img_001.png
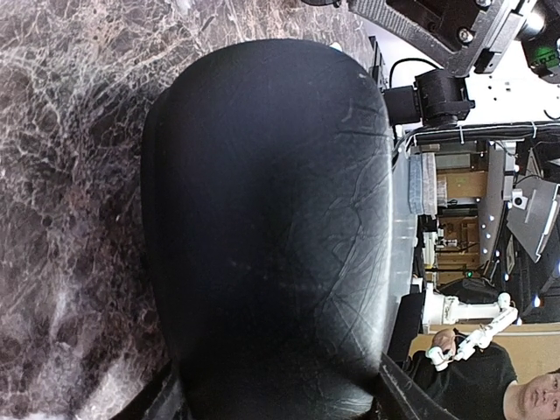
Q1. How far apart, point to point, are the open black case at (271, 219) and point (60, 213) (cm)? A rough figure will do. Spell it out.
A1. Seven centimetres

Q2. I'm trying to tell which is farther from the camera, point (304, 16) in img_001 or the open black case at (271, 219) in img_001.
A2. Point (304, 16) in img_001

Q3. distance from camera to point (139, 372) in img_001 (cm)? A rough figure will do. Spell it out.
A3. Ten centimetres

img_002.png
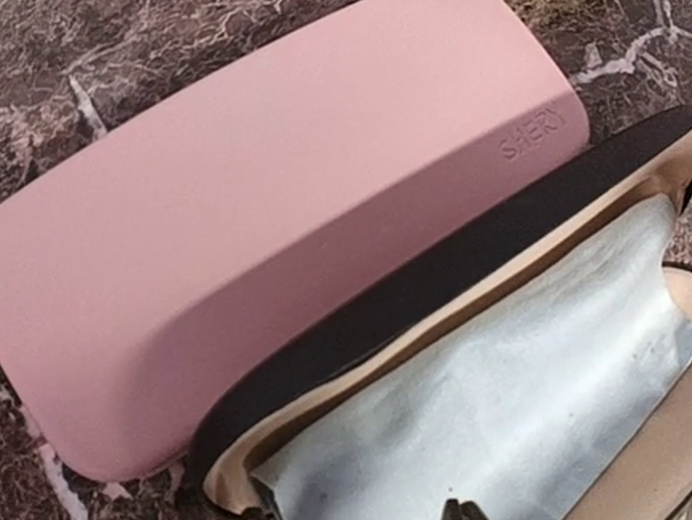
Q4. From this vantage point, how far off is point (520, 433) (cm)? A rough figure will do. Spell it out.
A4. Fourteen centimetres

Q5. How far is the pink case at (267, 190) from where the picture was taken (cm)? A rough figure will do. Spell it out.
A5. Twelve centimetres

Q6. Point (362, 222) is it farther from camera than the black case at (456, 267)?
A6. Yes

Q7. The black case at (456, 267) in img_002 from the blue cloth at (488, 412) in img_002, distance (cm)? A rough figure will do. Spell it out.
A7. Six centimetres

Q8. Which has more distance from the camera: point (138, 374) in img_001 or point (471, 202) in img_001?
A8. Point (471, 202) in img_001

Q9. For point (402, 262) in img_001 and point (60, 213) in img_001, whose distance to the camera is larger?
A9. Point (402, 262) in img_001

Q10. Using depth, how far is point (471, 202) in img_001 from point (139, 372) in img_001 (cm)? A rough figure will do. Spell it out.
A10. Five hundred twenty-two centimetres

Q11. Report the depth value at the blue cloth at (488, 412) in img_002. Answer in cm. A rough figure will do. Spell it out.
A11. Thirteen centimetres

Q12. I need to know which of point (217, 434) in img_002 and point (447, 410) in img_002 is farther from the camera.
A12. Point (447, 410) in img_002

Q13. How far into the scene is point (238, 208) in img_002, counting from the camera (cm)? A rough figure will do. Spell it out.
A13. Twelve centimetres

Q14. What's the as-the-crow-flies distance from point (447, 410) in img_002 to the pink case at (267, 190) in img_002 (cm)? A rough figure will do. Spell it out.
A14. Seven centimetres

